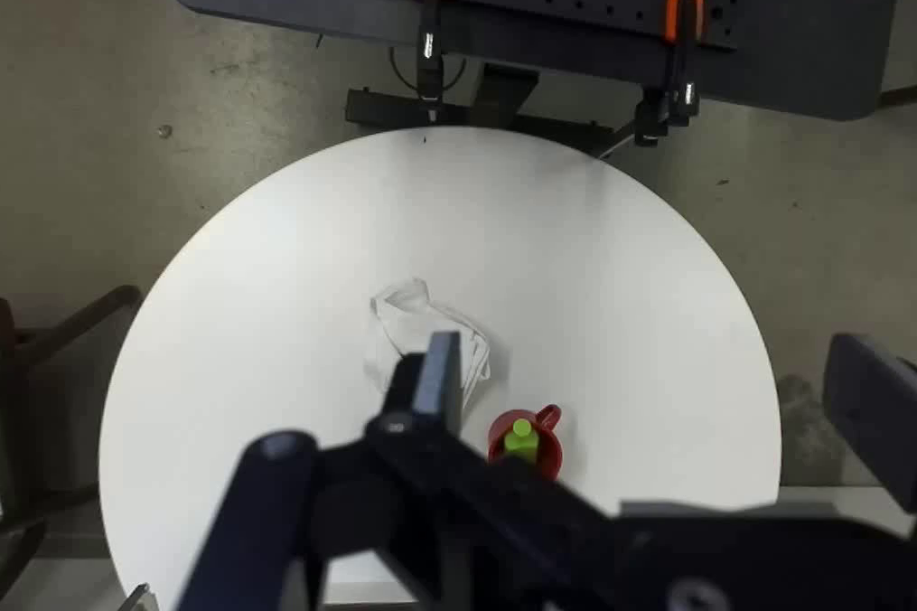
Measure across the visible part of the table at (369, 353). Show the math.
Actual size: about 83.3 cm
Opposite edges: (107, 399), (739, 289)
Size in the image = sqrt((739 - 107)^2 + (399 - 289)^2) = 642 px
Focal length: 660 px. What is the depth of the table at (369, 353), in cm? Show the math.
Depth = focal length * actual size / size in the image = 660 * 83.3 / 642 = 85.6 cm
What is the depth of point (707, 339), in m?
0.890
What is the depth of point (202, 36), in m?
1.561
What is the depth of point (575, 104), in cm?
155.7
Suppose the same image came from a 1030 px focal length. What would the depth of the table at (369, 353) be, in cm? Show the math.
Depth = focal length * actual size / size in the image = 1030 * 83.3 / 642 = 133.6 cm
